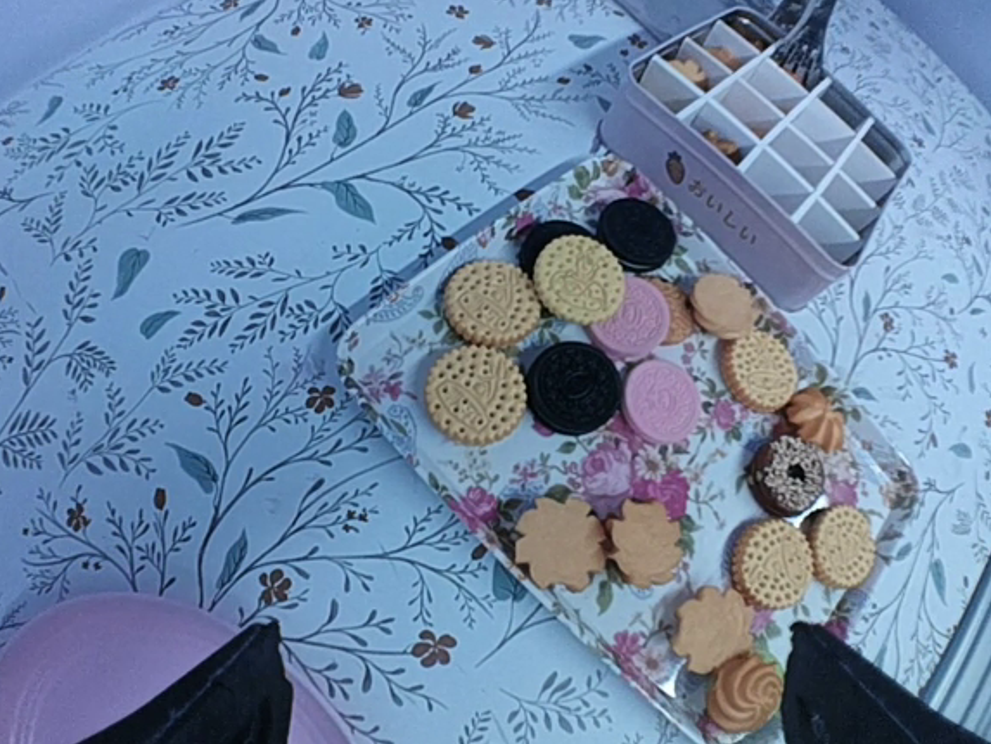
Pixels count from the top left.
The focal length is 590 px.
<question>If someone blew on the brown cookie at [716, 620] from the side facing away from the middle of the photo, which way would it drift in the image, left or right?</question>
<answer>left</answer>
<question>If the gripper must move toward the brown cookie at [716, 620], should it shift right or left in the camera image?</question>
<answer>right</answer>
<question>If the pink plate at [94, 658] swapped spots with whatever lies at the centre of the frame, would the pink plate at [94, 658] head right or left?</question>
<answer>right</answer>
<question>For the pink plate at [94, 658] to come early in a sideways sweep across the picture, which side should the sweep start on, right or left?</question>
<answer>left</answer>
